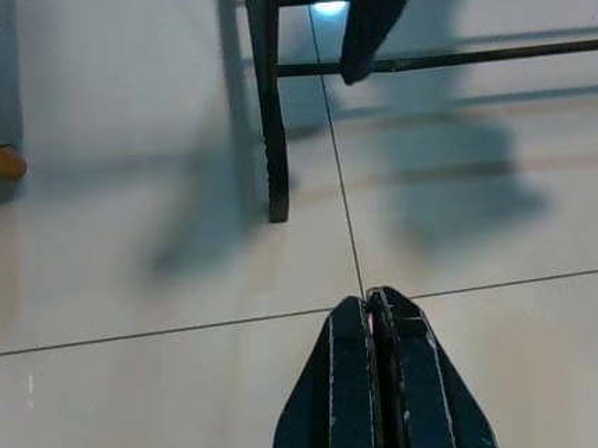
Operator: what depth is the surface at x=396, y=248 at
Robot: Approximately 72.6 cm
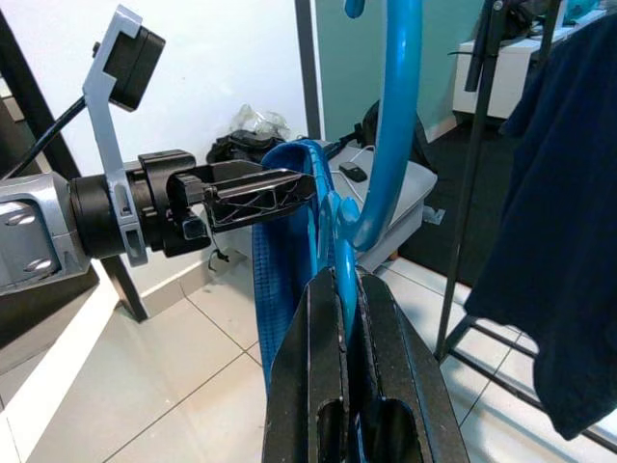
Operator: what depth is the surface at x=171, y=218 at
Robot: Approximately 21.0 cm
